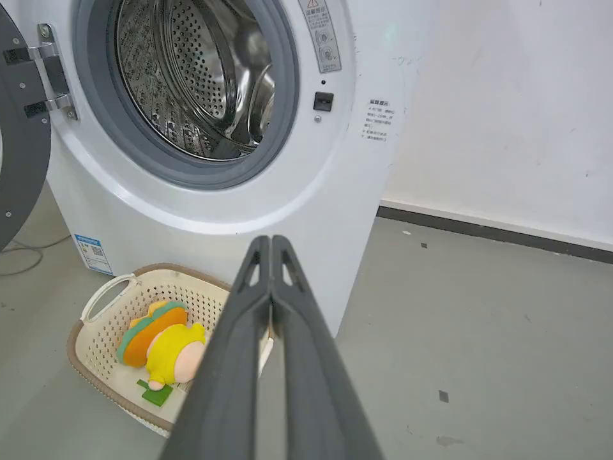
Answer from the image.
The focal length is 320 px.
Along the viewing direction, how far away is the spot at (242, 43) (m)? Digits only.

0.711

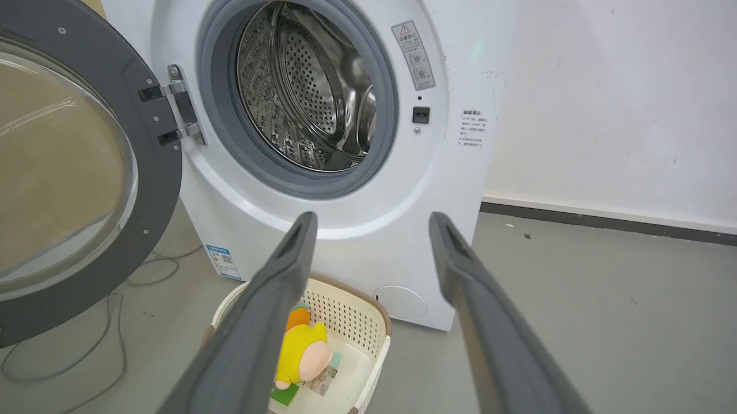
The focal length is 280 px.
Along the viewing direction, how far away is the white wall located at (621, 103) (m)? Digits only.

0.688

